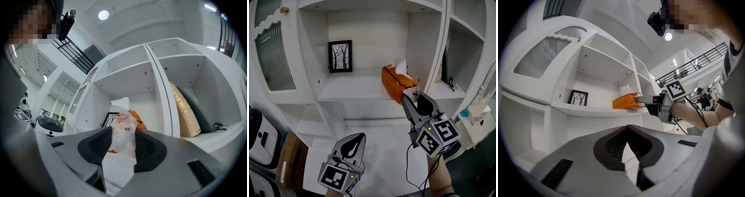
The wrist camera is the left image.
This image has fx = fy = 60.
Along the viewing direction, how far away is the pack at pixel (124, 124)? about 101 millimeters
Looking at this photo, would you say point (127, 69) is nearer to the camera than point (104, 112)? yes
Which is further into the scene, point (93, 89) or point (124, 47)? point (124, 47)
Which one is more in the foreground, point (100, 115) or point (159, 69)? point (159, 69)
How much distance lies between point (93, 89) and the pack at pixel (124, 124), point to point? about 358 millimeters
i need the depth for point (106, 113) about 447 millimeters
